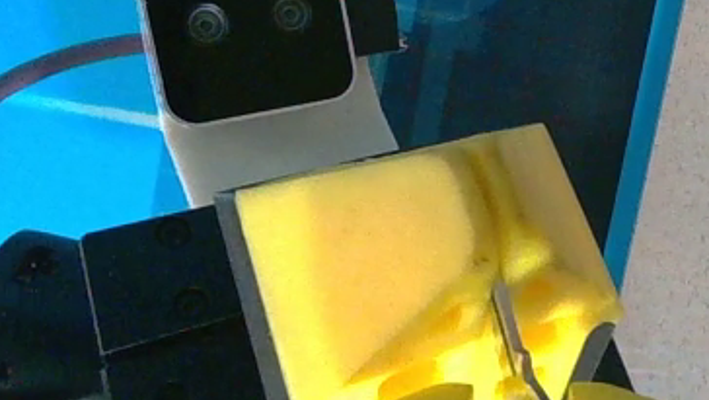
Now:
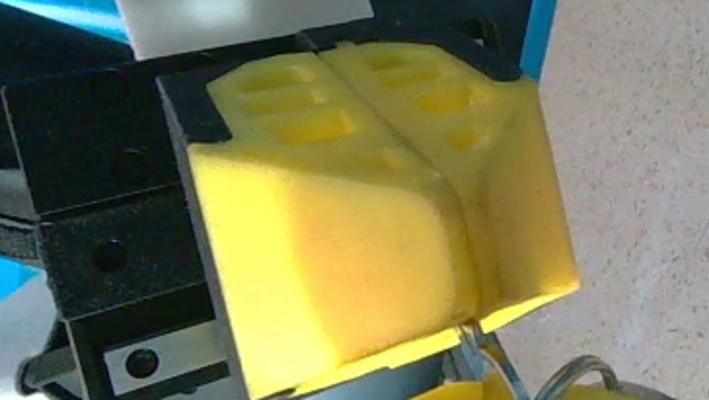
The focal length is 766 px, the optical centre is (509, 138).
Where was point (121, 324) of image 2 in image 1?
moved
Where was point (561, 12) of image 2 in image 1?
[666, 122]
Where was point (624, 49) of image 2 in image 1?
out of view
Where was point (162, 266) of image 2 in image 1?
moved
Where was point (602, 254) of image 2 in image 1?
out of view
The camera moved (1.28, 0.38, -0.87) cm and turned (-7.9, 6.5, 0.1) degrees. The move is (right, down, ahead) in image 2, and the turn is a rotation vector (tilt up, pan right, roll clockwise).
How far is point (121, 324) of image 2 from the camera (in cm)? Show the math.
Same point in image 1: it moved, so can't triangulate
Estimated depth ≈ 14.6 cm
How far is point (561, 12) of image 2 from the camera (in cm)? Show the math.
Same point in image 1: (666, 122)
Lens distortion: small
With the camera's turn undone = (666, 122) rotated by (7.9, -6.5, -0.1) degrees = (578, 16)
Shift in x = 578 - 561 = 17 px
Pixels from centre = 578 - 509 = 69 px
Depth = (focal length × move right - pixels from centre × move ahead) / shift = (766 × 1.28 - 69 × (-0.87)) / 17 = (980.48 - (-60.03)) / 17 = 1040.51 / 17 = 61.2 cm
